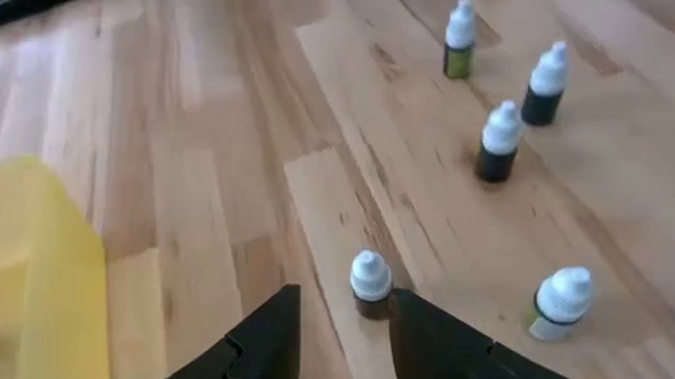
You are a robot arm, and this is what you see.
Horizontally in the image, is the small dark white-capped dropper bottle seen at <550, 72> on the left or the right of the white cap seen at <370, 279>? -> right
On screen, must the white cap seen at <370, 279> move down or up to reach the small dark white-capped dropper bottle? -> up
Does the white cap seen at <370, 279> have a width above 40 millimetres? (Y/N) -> N
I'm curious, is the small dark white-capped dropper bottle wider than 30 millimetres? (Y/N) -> N
